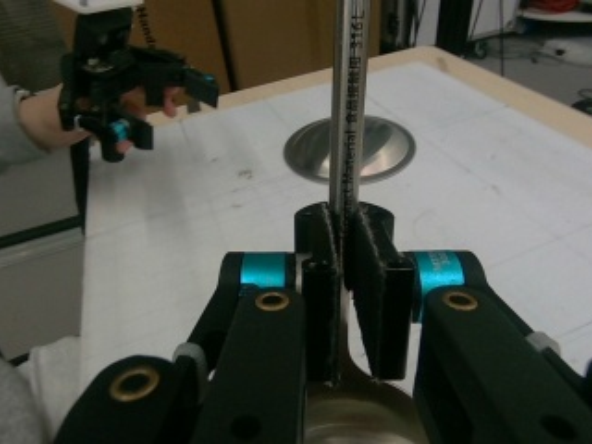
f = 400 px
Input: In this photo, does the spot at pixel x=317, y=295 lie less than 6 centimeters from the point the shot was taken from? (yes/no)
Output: no
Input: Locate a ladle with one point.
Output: x=345, y=111
